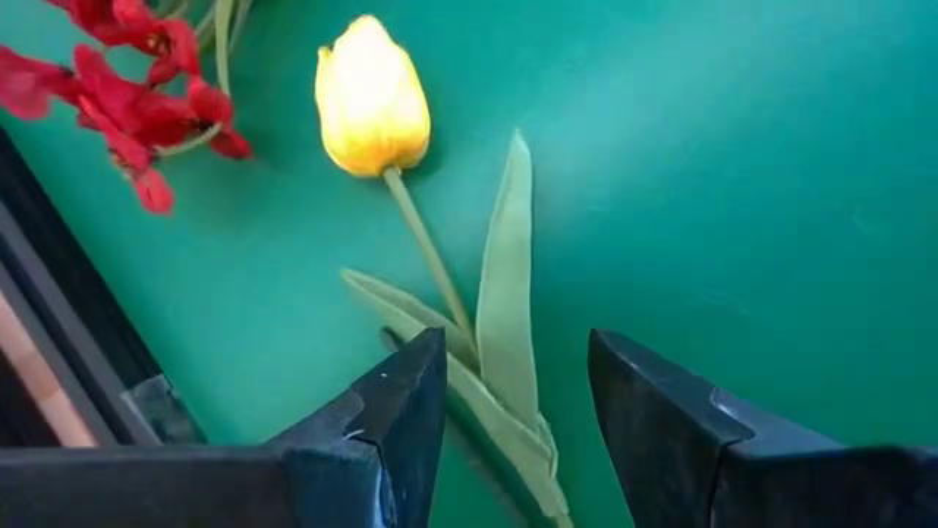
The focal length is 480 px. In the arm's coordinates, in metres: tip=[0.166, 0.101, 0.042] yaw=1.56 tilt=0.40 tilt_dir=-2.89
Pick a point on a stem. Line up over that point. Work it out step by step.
Stem: pixel (392, 173)
Spot straight below the gripper: (520, 333)
Offset right in the image ≈ -0.039 m
Offset up in the image ≈ 0.049 m
Image right, in the arm's axes = (cos(yaw), sin(yaw)) = (cos(1.56), sin(1.56)) = (0.011, 1.000)
Image up, in the arm's axes = (-sin(yaw), cos(yaw)) = (-1.000, 0.011)
Move = offset right * image right + offset up * image up = -0.039 * (0.011, 1.000) + 0.049 * (-1.000, 0.011) = (-0.049, -0.038) m
Goal = tip + move = (0.166, 0.101) + (-0.049, -0.038) = (0.117, 0.063) m
Distance to move = sqrt((-0.049)^2 + (-0.038)^2) = 0.062 m
Lined up to begin with (within 0.02 m)? 0.062 >= 0.02, so no
